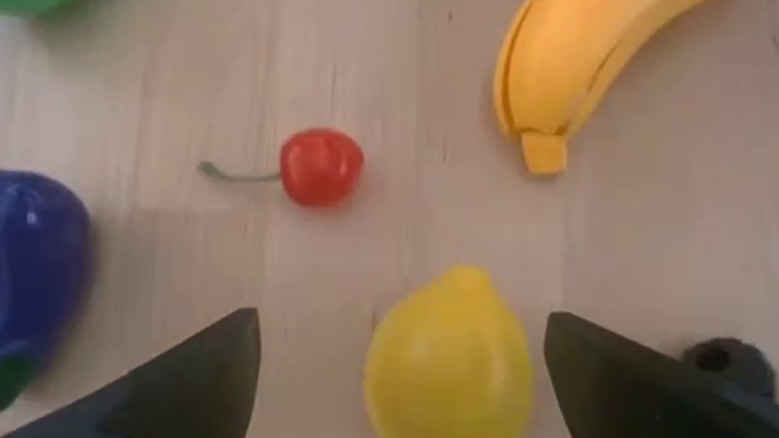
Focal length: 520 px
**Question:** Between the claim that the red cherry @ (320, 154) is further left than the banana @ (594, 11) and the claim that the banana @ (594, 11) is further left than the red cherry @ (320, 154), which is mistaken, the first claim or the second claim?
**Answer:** The second claim.

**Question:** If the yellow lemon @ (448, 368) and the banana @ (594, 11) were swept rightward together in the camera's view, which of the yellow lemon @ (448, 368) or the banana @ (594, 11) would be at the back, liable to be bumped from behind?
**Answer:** The yellow lemon.

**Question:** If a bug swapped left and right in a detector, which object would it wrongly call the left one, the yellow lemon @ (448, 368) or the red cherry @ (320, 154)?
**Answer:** The yellow lemon.

